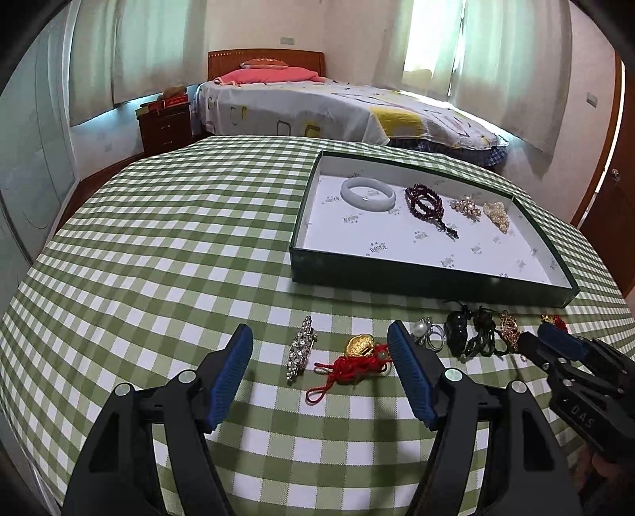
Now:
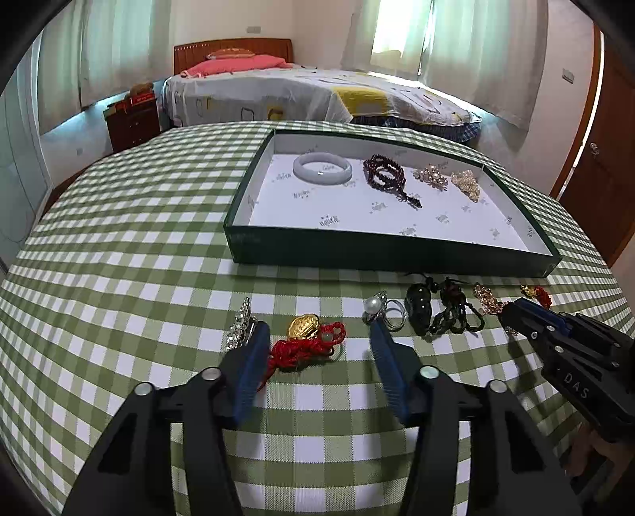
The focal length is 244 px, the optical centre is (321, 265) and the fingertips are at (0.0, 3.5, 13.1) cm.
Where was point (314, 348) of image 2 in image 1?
[371, 365]
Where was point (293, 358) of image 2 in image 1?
[352, 373]
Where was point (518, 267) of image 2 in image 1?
[540, 298]
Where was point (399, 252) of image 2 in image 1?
[439, 281]
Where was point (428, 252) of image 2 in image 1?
[464, 282]
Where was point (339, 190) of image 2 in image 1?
[384, 217]
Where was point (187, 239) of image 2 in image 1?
[242, 254]
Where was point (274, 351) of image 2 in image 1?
[335, 366]
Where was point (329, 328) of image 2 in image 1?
[382, 347]
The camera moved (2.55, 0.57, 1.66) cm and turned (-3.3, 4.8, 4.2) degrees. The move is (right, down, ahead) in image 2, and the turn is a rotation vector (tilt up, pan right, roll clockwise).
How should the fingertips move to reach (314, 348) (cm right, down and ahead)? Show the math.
In image 1: (371, 365)
Lens distortion: too large to triangulate
Depth by eye ~ 12.2 cm
Right of the camera ~ -0.3 cm
Down from the camera ~ 4.3 cm
Offset = (right, down, depth) - fingertips = (-0.3, 4.3, 12.2) - (0.0, 3.5, 13.1) = (-0.3, 0.8, -0.9) cm
Between the fingers? yes
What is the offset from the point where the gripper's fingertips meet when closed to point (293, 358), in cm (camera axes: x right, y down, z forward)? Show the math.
In image 1: (352, 373)
Lens distortion: too large to triangulate
Depth by eye ~ 12.0 cm
Right of the camera ~ -1.4 cm
Down from the camera ~ 4.8 cm
Offset = (right, down, depth) - fingertips = (-1.4, 4.8, 12.0) - (0.0, 3.5, 13.1) = (-1.4, 1.3, -1.1) cm
Between the fingers? maybe
